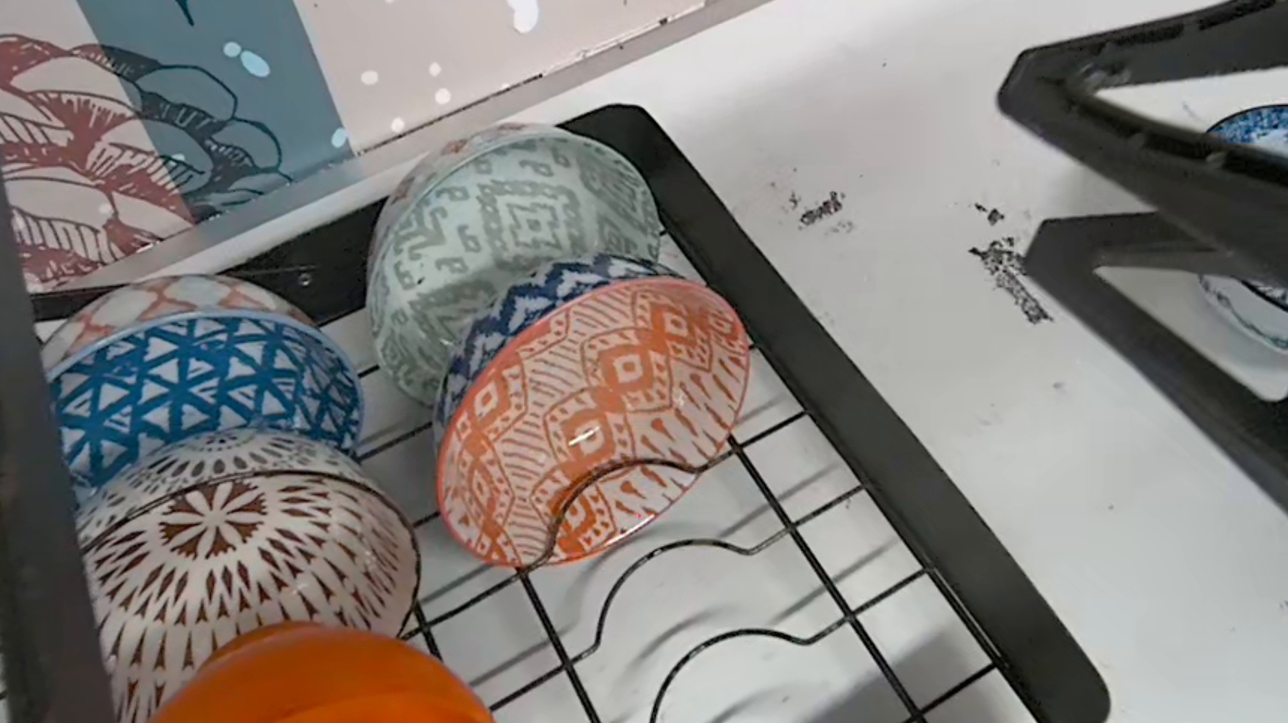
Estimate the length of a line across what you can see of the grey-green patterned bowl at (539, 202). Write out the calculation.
Physical size ≈ 11.3 cm
Edges: (374, 329), (625, 162)
Apparent size = √((625 - 374)² + (329 - 162)²) = 301 px
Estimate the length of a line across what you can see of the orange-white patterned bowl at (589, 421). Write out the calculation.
Physical size ≈ 11.7 cm
Edges: (451, 532), (733, 311)
Apparent size = √((733 - 451)² + (532 - 311)²) = 358 px
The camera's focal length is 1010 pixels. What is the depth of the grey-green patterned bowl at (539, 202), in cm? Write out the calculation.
Distance from the camera = focal length × physical size / apparent size = 1010 × 11.3 / 301 = 37.9 cm
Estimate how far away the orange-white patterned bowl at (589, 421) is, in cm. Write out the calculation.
Distance from the camera = focal length × physical size / apparent size = 1010 × 11.7 / 358 = 33.0 cm
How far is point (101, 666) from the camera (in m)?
0.123
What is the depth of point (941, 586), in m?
0.348
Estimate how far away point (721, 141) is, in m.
0.520
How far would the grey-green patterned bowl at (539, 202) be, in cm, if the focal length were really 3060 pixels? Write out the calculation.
Distance from the camera = focal length × physical size / apparent size = 3060 × 11.3 / 301 = 114.9 cm
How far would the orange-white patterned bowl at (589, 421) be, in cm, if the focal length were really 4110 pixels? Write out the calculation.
Distance from the camera = focal length × physical size / apparent size = 4110 × 11.7 / 358 = 134.3 cm
